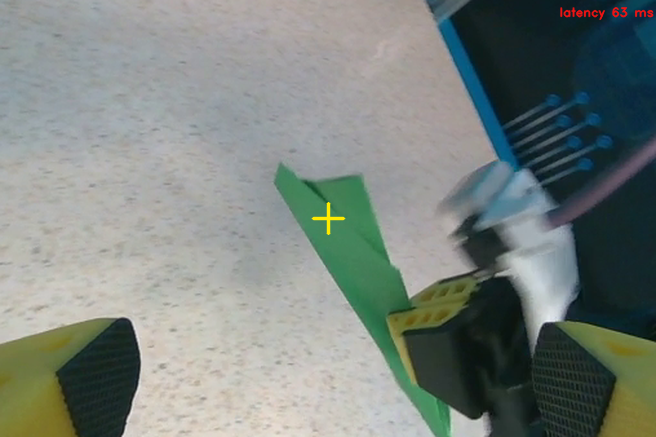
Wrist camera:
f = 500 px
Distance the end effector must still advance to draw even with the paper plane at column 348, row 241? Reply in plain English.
Counting only the direction the gripper points, the paper plane at column 348, row 241 is ahead of the jaw tips by 18.6cm.
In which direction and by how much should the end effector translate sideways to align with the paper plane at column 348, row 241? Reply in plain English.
The off-center distance of the paper plane at column 348, row 241 from the gripper centerline is 0.8cm to the right.
